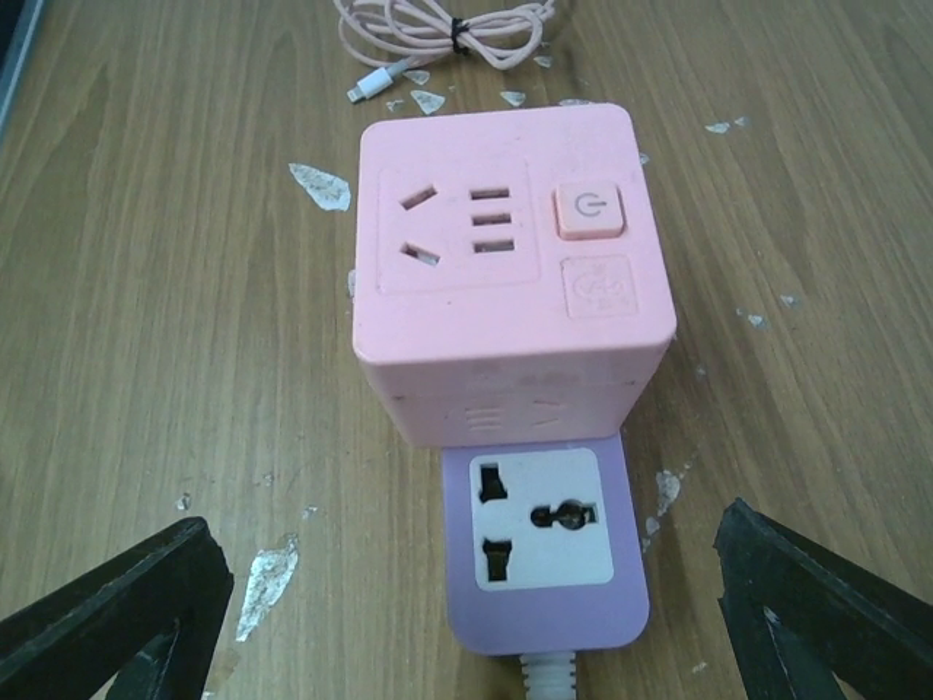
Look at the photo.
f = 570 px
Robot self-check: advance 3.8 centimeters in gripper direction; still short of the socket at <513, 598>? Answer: No
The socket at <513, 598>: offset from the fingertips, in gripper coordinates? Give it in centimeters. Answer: 1.0 to the right, 4.2 down, 2.5 forward
